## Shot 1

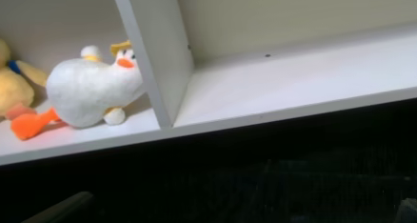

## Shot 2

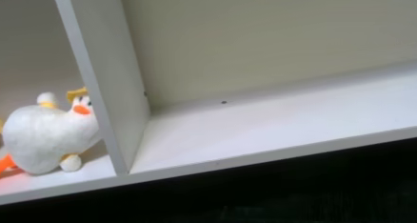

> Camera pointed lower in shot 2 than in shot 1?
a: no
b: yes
a
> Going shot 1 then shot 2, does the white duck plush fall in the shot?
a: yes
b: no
a
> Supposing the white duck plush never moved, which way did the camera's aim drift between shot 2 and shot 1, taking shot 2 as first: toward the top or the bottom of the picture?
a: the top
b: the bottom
b
